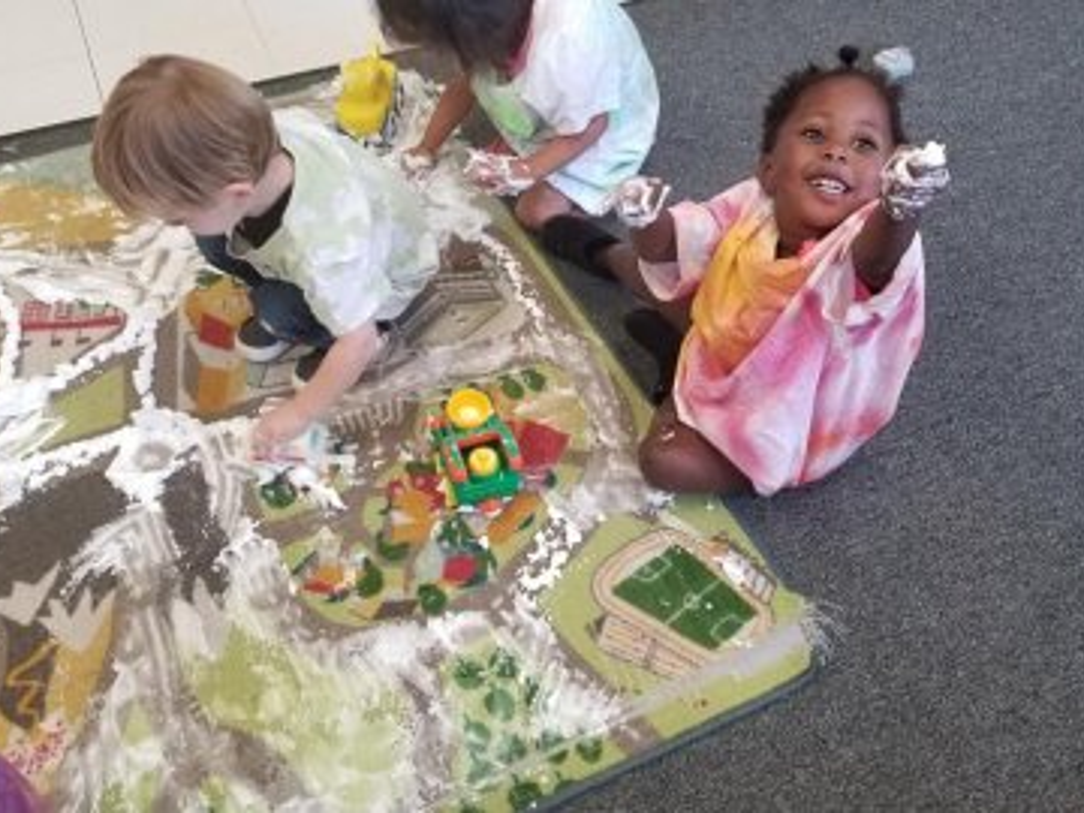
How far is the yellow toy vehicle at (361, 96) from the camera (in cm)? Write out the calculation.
Opposite edges: (374, 51), (355, 139)
True size ≈ 12.0 cm
Apparent size = √((374 - 355)² + (139 - 51)²) = 90 px
Focal length ≈ 1100 px
Distance from the camera = focal length · true size / apparent size = 1100 · 12.0 / 90 = 146.7 cm
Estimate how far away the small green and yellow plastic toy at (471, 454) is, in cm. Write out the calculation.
Opposite edges: (459, 387), (491, 502)
True size ≈ 11.9 cm
Apparent size = √((491 - 459)² + (502 - 387)²) = 119 px
Distance from the camera = focal length · true size / apparent size = 1100 · 11.9 / 119 = 110.0 cm
